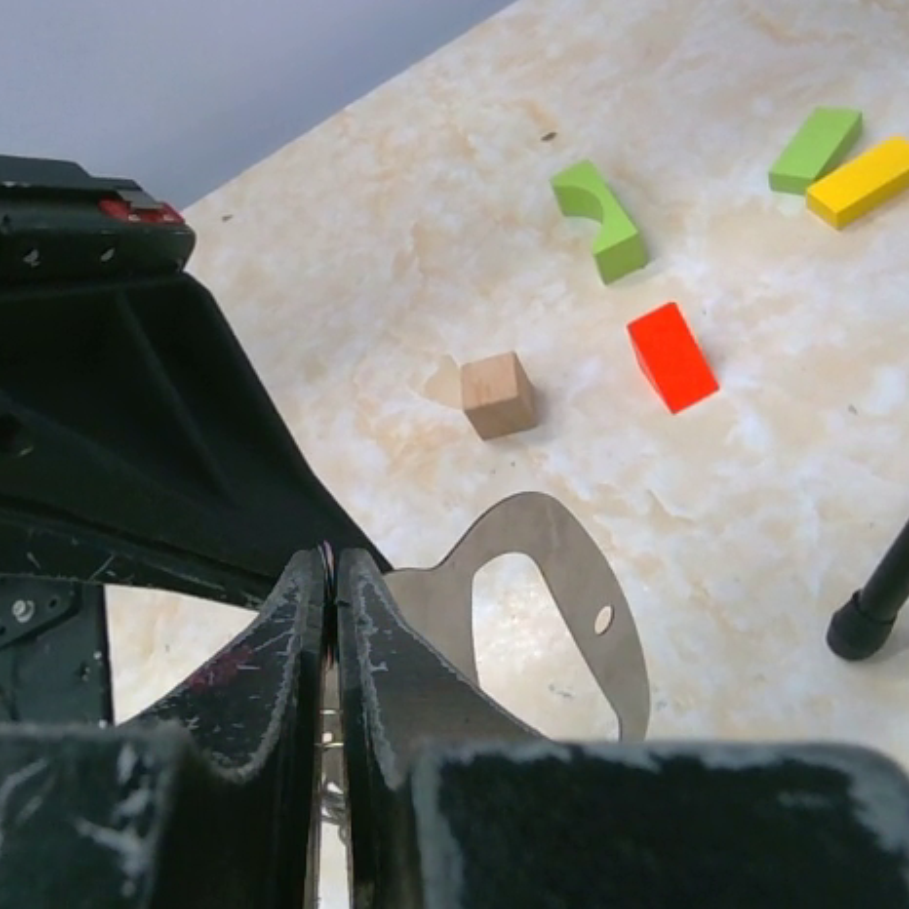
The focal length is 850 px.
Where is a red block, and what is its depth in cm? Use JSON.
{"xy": [677, 371], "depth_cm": 40.3}
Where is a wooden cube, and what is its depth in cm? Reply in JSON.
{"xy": [500, 396], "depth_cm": 42.2}
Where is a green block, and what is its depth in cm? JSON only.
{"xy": [831, 127], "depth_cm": 43.9}
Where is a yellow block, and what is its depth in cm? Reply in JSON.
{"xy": [855, 190], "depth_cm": 41.2}
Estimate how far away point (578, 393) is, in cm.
43.8
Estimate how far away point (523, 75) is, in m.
0.606
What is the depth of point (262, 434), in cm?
17.8
